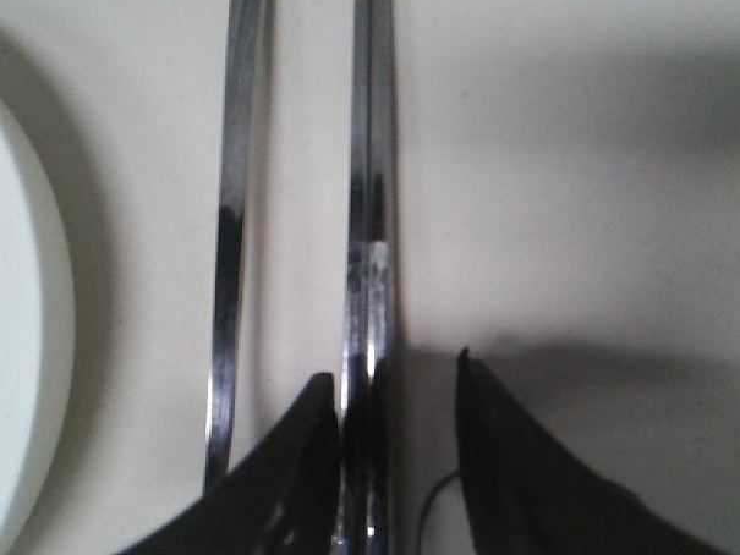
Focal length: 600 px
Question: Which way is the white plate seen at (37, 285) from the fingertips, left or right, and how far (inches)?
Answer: It comes to 3.3 in left.

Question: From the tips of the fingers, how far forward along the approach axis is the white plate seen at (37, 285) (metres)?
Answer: 0.030 m ahead.

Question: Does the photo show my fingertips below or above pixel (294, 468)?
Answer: The fingertips appear above pixel (294, 468) in the photo.

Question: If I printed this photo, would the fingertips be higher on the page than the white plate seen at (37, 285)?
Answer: No.

